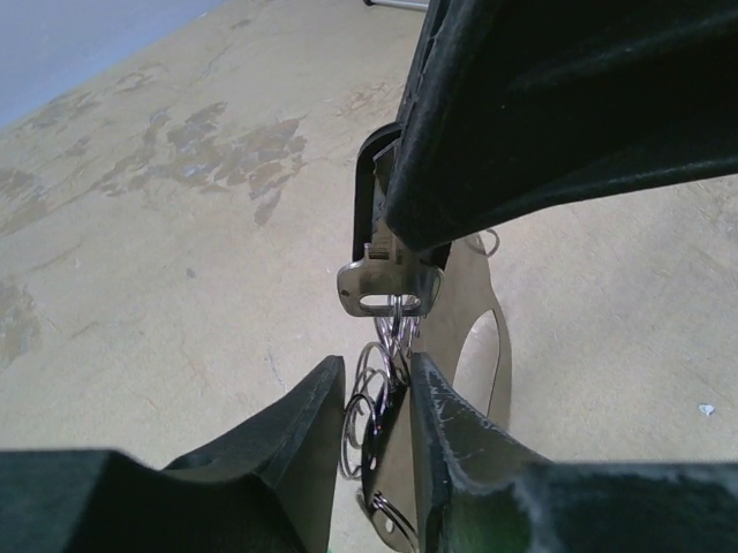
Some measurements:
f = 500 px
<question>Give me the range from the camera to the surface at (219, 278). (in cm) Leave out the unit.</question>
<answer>31</answer>
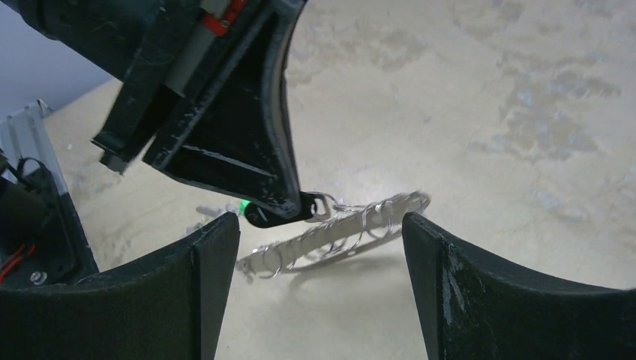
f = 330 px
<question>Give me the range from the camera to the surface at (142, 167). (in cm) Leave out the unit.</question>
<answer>41</answer>
